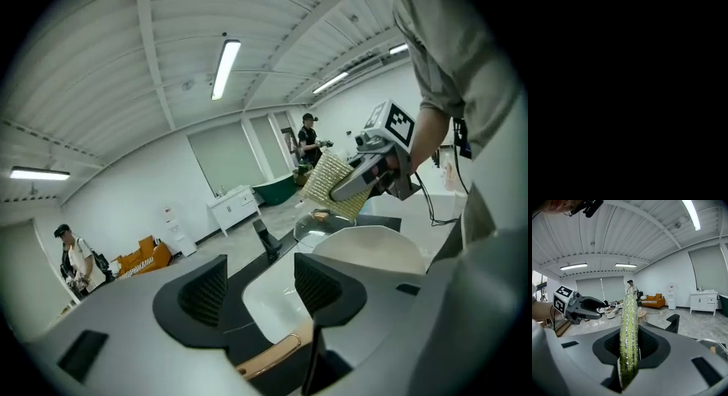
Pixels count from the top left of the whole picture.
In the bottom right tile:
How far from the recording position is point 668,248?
6.063 ft

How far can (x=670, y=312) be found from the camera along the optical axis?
218.1 centimetres

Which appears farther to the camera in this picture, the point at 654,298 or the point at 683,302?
the point at 654,298

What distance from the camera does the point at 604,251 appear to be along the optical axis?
1.80m

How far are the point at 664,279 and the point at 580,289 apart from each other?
519.2 centimetres

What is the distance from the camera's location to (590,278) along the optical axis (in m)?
3.50

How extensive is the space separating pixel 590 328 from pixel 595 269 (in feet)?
10.65

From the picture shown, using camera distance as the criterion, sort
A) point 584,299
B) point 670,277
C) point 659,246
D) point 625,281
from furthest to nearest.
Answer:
1. point 625,281
2. point 670,277
3. point 659,246
4. point 584,299

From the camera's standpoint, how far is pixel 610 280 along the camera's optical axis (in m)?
4.22

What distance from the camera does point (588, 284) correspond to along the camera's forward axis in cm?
349.4

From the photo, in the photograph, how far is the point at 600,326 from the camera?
2144 millimetres

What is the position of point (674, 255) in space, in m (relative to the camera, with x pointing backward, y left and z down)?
(-1.942, -2.080, -2.024)

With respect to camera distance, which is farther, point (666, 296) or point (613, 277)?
point (613, 277)

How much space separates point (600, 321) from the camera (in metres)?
2.64

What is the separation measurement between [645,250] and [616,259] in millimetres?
1360

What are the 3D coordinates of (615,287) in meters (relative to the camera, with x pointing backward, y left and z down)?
(-4.440, 1.157, -0.793)

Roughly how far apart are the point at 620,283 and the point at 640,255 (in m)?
2.66
